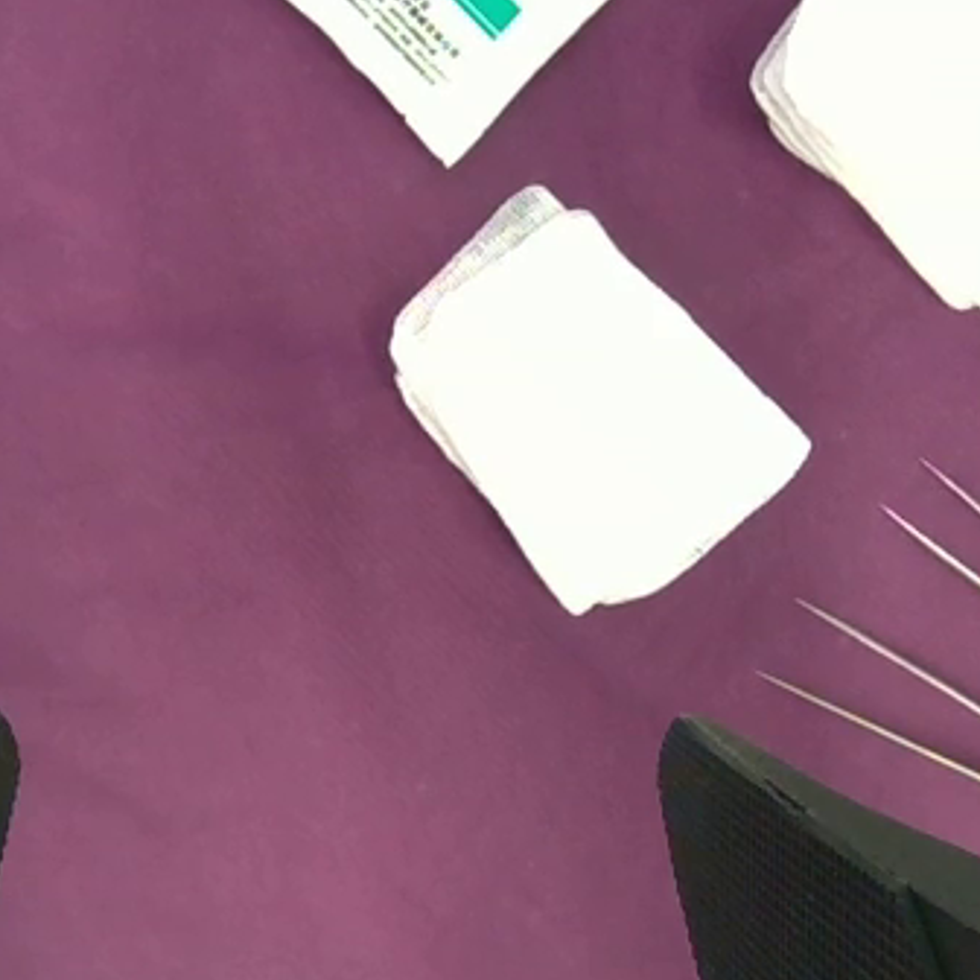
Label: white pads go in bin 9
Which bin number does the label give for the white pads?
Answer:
The label says the white pads go in bin 9.
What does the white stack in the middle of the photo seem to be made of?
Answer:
Woven gauze or cloth
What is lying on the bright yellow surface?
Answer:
The surface is purple, not yellow, and it has white pads, a printed packet and some thin pointed sticks on it.
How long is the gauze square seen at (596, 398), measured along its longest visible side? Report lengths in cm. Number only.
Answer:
7.5
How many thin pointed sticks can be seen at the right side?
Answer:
Four thin pointed sticks can be seen.
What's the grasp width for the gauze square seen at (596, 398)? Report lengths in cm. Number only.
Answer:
4.9
